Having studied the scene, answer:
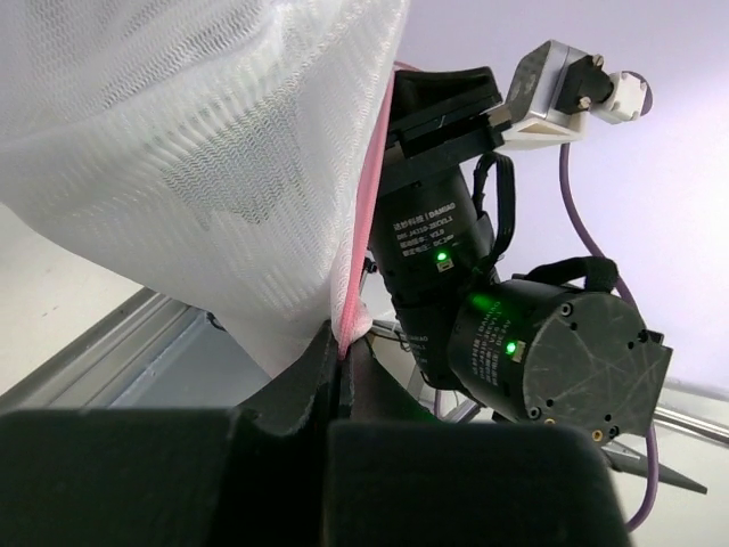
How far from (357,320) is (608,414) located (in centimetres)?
9.7

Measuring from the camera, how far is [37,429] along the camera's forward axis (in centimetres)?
3.3

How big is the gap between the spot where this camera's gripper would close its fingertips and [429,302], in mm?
72

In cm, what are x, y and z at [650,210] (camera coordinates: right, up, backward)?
(42.7, 9.8, -65.4)

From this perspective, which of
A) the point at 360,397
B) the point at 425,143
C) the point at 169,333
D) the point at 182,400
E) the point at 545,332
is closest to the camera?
the point at 360,397

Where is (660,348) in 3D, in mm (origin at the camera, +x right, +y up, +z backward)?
(106, -25, -157)

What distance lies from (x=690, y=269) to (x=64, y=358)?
0.810 m

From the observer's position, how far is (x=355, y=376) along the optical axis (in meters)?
0.095

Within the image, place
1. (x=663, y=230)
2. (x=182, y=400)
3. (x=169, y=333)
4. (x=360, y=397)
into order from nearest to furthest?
(x=360, y=397), (x=169, y=333), (x=182, y=400), (x=663, y=230)

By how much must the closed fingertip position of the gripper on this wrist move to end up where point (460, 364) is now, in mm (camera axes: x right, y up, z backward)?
(47, -19, -36)

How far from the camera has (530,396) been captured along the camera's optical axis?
5.76 inches

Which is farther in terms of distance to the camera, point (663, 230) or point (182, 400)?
point (663, 230)

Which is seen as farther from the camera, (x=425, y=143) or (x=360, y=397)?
(x=425, y=143)

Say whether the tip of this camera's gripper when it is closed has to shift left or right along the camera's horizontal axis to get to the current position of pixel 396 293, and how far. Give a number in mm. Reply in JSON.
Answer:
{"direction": "right", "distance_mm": 23}

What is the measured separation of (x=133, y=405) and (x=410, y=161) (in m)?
0.339

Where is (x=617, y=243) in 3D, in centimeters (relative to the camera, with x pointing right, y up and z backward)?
(40.0, 5.2, -69.4)

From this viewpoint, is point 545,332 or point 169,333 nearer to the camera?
point 545,332

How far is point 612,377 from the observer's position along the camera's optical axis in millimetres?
153

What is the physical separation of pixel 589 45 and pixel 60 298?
2.120 feet

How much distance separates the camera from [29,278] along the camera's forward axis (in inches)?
9.89

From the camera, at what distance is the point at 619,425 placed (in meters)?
0.155

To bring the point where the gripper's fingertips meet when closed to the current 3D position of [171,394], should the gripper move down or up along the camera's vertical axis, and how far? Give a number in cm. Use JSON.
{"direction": "down", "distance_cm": 10.3}

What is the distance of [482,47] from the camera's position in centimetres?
60.9

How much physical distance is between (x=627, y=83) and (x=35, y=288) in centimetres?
33.5

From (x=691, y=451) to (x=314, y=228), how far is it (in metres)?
0.933

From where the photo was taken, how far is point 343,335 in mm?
123

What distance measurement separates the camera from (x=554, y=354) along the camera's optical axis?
0.147 m
